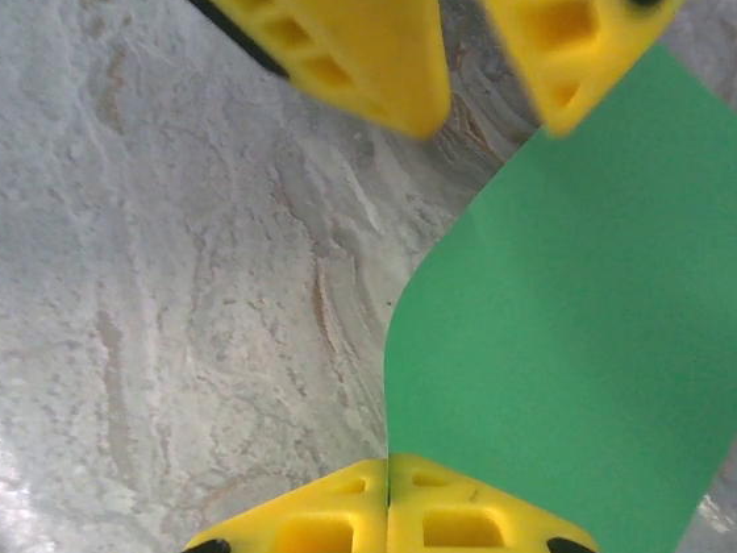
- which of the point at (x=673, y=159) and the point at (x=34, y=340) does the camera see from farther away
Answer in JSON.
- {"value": "point at (x=673, y=159)"}
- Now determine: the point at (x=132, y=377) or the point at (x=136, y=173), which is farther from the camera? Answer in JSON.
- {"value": "point at (x=136, y=173)"}
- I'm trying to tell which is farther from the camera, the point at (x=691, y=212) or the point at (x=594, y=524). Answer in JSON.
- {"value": "point at (x=691, y=212)"}
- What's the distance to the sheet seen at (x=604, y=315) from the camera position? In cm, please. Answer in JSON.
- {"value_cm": 15.0}
